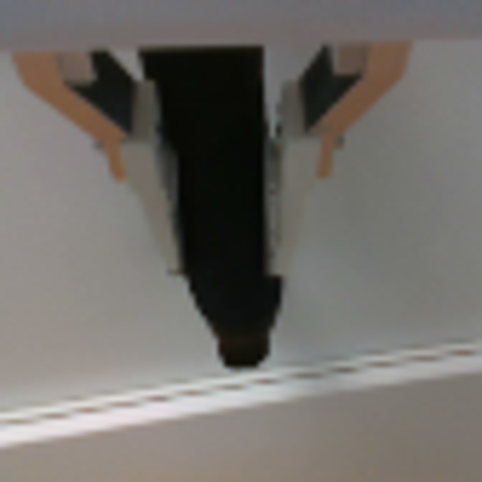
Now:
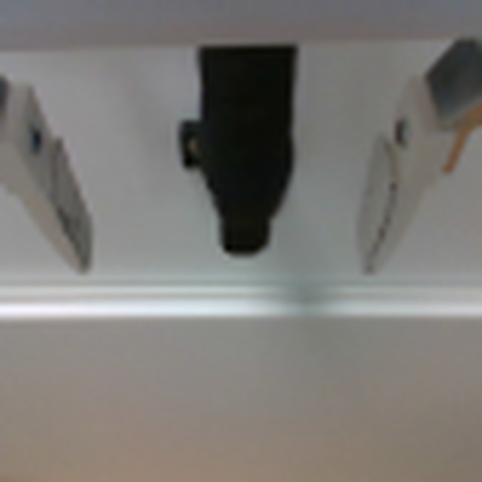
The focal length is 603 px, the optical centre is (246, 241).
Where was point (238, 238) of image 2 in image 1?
moved
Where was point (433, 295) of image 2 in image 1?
[58, 409]
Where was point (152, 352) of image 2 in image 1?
out of view
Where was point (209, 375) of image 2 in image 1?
out of view
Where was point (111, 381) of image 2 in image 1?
out of view
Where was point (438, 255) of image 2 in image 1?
[44, 371]
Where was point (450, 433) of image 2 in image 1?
out of view
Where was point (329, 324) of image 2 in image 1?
out of view
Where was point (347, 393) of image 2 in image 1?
out of view
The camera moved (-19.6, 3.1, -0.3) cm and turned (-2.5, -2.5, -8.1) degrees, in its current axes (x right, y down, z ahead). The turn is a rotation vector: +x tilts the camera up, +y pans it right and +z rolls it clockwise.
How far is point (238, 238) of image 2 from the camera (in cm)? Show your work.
In image 1: it moved, so can't triangulate
Depth by eye ≈ 21.6 cm
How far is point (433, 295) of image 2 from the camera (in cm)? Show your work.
In image 1: (58, 409)
Lens distortion: small
Without the rotation = (58, 409) rotated by (2.5, 2.5, 8.1) degrees = (69, 354)
Shift in x = 69 - 433 = -364 px
Pixels from centre = 69 - 246 = -177 px
Depth = (focal length · move right - pixels from centre · move ahead) / shift = (603 · (-19.6) - (-177) · (-0.3)) / (-364) = (-11818.8 - 53.1) / (-364) = -11871.9 / (-364) = 32.6 cm
